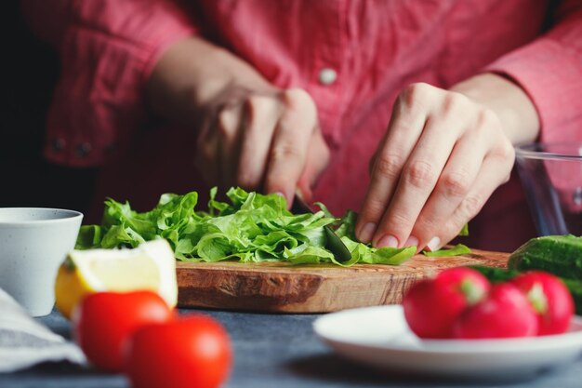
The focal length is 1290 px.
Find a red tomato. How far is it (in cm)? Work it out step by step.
Pixel: (114, 323)
Endpoints: (80, 345), (159, 296)
Size in pixels = sqrt((159 - 80)**2 + (345 - 296)**2) = 93 px
Physical size ~ 4.8 cm
Depth = focal length * physical size / size in pixels = 1290 * 4.8 / 93 = 66.6 cm
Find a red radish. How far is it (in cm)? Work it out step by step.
Pixel: (443, 301)
Endpoints: (408, 325), (481, 274)
Size in pixels = sqrt((481 - 408)**2 + (325 - 274)**2) = 89 px
Physical size ~ 4.6 cm
Depth = focal length * physical size / size in pixels = 1290 * 4.6 / 89 = 66.7 cm
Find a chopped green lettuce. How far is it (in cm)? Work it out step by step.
Pixel: (234, 230)
Endpoints: (81, 227), (416, 249)
Size in pixels = sqrt((416 - 81)**2 + (249 - 227)**2) = 336 px
Physical size ~ 25.0 cm
Depth = focal length * physical size / size in pixels = 1290 * 25.0 / 336 = 96.0 cm
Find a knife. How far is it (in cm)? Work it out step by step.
Pixel: (328, 231)
Endpoints: (294, 198), (349, 259)
Size in pixels = sqrt((349 - 294)**2 + (259 - 198)**2) = 82 px
Physical size ~ 5.9 cm
Depth = focal length * physical size / size in pixels = 1290 * 5.9 / 82 = 92.8 cm
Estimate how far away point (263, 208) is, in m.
0.98
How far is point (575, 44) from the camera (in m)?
1.17
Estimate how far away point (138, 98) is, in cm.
124.2
